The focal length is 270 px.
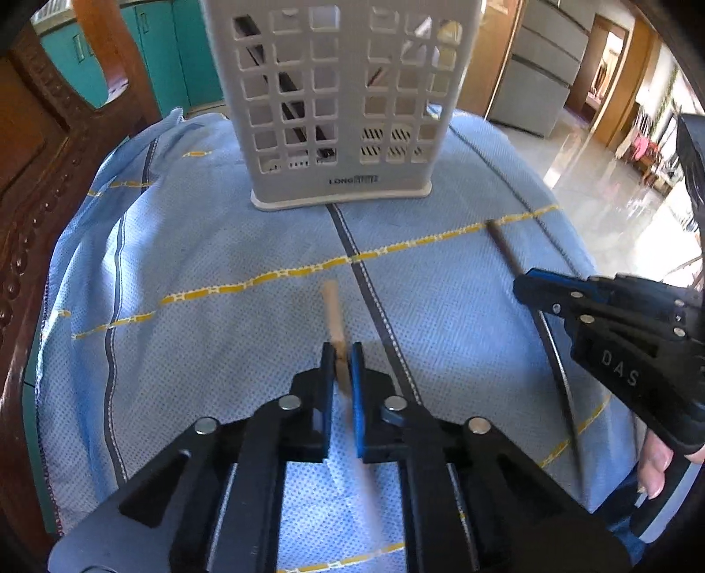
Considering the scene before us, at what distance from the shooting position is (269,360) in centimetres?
12.7

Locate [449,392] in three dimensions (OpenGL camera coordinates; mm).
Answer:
(55, -54, -121)

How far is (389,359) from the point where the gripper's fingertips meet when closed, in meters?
0.025

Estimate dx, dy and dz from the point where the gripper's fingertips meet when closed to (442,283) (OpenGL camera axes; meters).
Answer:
(0.061, 0.035, -0.023)

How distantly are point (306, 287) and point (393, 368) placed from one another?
63 mm

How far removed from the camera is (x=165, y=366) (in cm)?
11.8

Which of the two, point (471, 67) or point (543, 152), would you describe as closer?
point (471, 67)

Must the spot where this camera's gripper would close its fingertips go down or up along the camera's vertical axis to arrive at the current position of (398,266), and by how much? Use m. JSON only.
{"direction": "up", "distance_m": 0.046}

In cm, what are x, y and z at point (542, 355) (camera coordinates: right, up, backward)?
(12.3, -4.3, -12.8)

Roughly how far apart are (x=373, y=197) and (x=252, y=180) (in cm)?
8.4

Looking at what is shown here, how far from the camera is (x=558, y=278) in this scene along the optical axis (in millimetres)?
114

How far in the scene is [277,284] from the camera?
14.9 cm

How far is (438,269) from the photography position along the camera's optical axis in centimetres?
15.9

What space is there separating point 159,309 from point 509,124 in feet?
6.363

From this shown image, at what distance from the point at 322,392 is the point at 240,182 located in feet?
0.563

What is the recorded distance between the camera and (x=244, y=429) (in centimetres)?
7.2

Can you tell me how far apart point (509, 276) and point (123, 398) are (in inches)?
9.77

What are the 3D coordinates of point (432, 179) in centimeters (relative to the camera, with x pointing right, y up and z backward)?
(7.5, 8.6, -20.2)

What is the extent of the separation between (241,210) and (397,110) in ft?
0.398

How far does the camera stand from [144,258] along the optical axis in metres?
0.151

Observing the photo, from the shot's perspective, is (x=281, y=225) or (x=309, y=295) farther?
(x=281, y=225)

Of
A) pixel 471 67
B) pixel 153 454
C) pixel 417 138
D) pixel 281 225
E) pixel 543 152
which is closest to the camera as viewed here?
pixel 153 454

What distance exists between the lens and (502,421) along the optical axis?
0.112 metres

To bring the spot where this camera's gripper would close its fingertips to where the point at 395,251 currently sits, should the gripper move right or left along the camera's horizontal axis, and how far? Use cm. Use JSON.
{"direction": "right", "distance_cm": 3.4}

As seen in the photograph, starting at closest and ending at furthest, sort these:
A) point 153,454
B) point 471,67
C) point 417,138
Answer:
point 153,454
point 417,138
point 471,67

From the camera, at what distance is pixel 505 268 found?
16.0 cm
